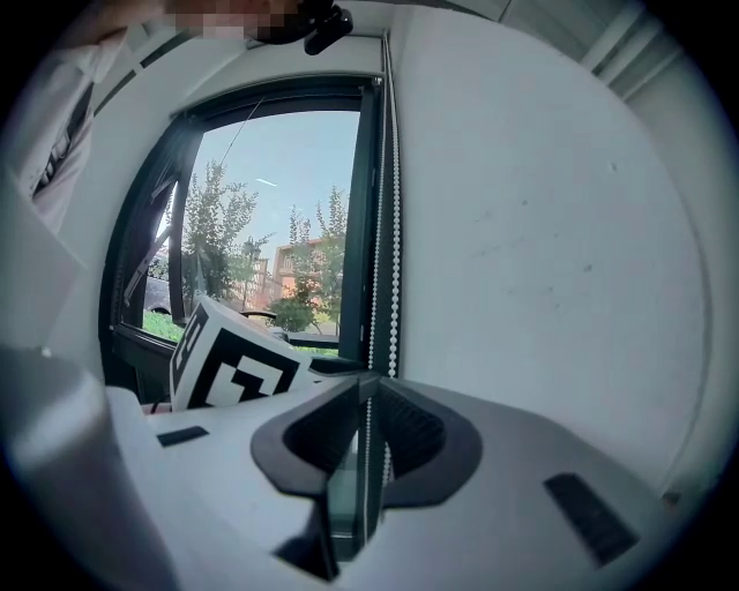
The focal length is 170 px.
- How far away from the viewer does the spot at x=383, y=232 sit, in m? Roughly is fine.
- 0.24m
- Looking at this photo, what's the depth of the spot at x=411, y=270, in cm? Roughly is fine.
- 20cm
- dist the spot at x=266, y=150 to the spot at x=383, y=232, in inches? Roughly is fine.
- 24in
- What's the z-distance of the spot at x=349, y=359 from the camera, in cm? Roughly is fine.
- 24cm
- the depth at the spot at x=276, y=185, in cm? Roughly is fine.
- 49cm
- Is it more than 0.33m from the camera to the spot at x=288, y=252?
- yep
